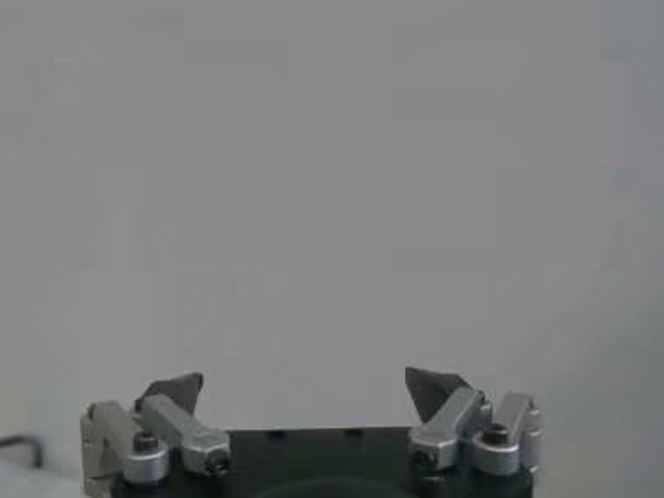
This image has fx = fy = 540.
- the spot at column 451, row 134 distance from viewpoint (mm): 381
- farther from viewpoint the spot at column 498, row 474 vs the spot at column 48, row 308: spot at column 48, row 308
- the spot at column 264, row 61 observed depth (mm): 383
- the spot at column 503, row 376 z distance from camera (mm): 409
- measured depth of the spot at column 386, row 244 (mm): 400
